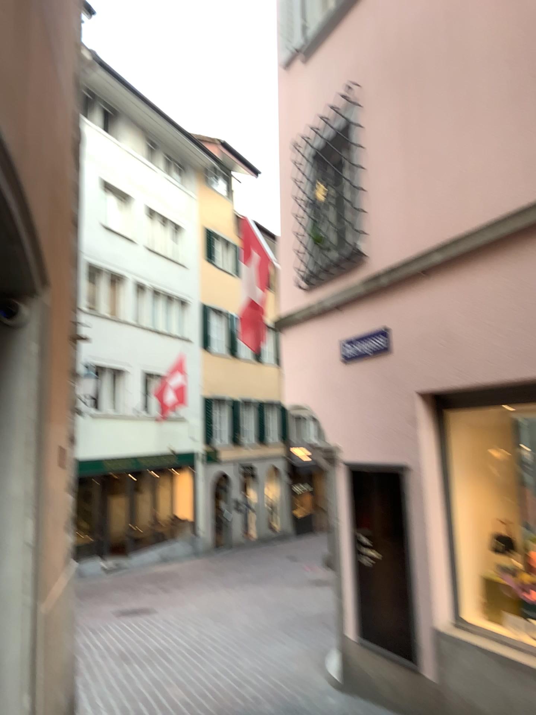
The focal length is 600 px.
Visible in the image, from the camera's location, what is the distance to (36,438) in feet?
10.2

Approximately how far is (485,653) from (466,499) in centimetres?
113

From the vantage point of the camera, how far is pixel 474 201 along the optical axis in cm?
417

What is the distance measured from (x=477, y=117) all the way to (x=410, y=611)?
3.78 metres

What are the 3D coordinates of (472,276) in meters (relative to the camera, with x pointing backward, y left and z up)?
(-4.22, -1.43, 0.56)

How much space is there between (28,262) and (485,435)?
3646 mm

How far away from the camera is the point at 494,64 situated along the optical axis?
159 inches

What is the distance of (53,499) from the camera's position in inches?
138

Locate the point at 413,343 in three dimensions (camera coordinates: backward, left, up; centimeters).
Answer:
(-477, -115, 10)

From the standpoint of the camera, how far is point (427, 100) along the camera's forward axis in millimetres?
4703

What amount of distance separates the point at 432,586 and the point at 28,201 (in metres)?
3.82

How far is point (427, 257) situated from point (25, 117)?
119 inches

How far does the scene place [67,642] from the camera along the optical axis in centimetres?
396

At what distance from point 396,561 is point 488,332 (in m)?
2.15

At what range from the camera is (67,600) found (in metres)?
4.03

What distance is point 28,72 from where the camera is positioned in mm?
2568

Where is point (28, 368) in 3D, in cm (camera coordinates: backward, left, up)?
(-312, 126, -7)

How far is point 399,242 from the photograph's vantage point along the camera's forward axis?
16.2ft
